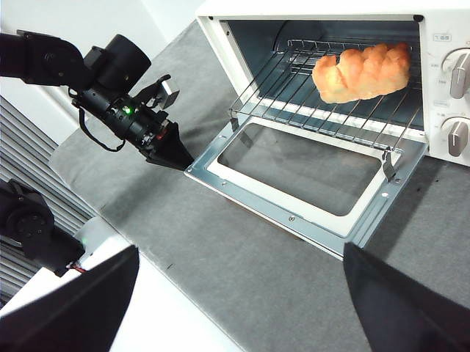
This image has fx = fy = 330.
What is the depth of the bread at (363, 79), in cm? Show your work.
Physical size ≈ 5.4 cm
Endpoints: (358, 50), (367, 98)
Size in pixels = √((367 − 358)² + (98 − 50)²) = 49 px
Distance from the camera = focal length × physical size / size in pixels = 330 × 5.4 / 49 = 36.4 cm
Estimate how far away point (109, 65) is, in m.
0.44
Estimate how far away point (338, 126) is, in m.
0.45
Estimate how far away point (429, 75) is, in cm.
29.3
